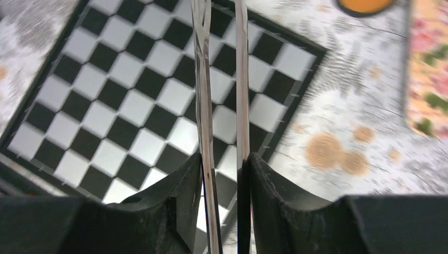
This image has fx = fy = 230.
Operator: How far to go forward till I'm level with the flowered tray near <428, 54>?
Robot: 0.17 metres
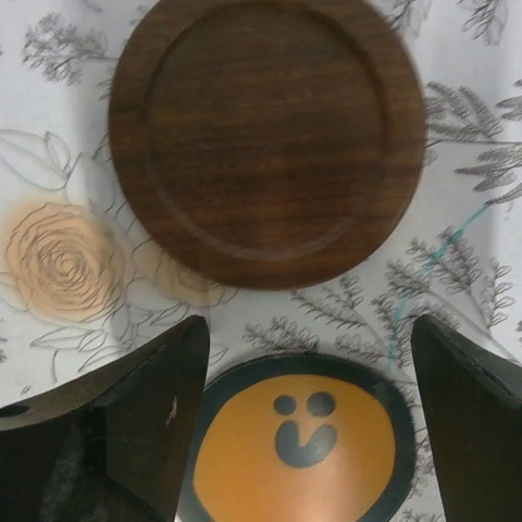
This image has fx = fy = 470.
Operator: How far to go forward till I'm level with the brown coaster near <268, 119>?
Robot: 0.03 metres
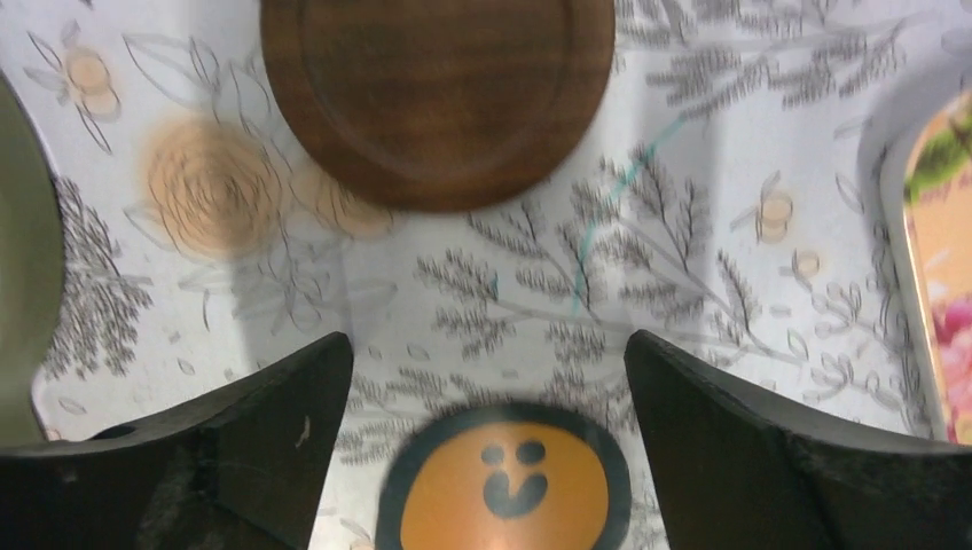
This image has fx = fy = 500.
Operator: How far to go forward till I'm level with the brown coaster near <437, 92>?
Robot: 0.04 metres
